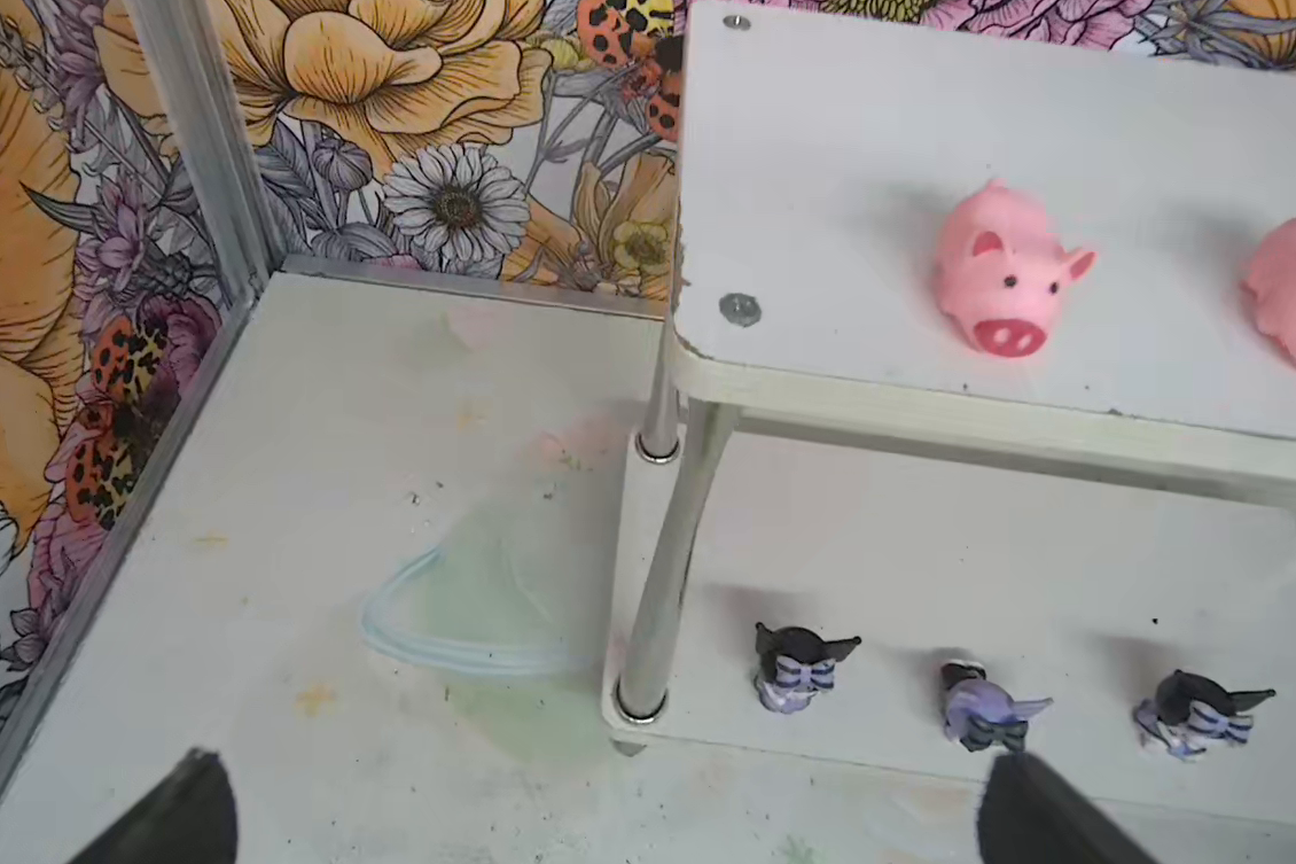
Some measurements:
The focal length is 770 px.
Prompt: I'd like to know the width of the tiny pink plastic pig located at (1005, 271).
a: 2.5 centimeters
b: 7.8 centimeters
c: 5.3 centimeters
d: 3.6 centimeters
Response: d

